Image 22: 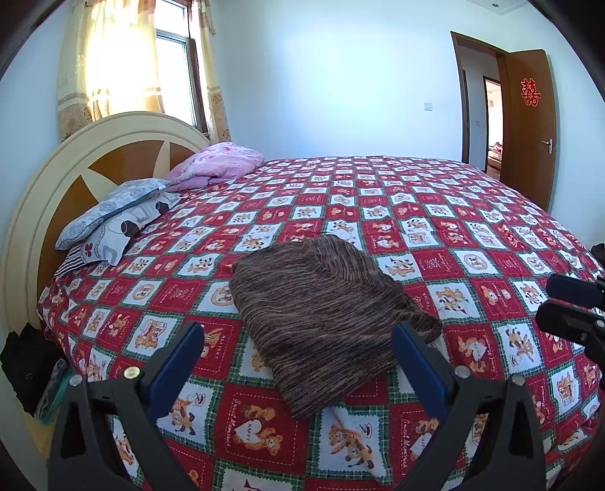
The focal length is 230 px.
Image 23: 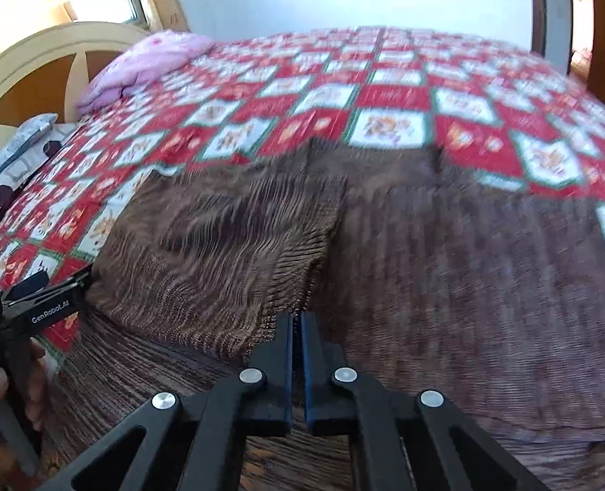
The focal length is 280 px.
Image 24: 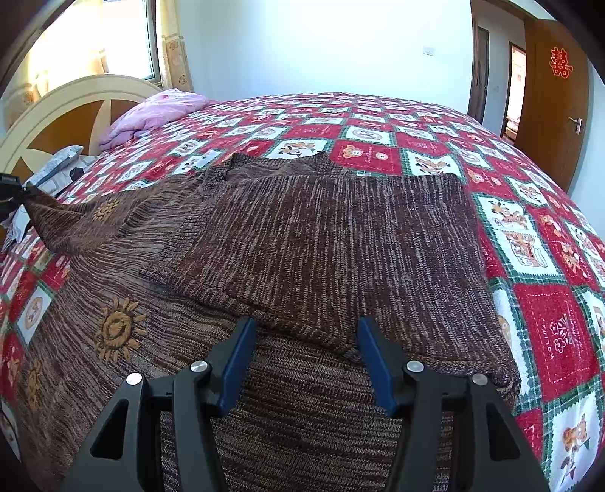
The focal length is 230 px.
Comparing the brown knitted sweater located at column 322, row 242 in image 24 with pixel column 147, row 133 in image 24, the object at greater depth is pixel column 147, row 133 in image 24.
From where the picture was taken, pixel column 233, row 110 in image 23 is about 16 inches away.
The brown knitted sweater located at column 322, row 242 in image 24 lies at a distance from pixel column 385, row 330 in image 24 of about 3 inches.
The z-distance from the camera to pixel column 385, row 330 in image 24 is 4 inches.
